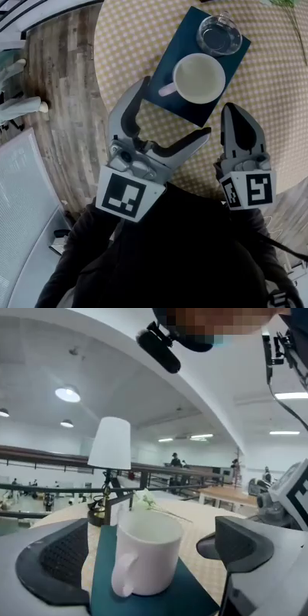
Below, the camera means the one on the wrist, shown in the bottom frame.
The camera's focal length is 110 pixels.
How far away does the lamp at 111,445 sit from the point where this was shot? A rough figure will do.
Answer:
34 cm
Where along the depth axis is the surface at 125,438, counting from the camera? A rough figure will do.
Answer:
38 cm
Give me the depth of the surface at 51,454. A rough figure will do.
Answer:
55 cm
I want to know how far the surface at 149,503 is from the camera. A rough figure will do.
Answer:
54 cm
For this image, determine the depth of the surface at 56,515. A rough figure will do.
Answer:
28 cm
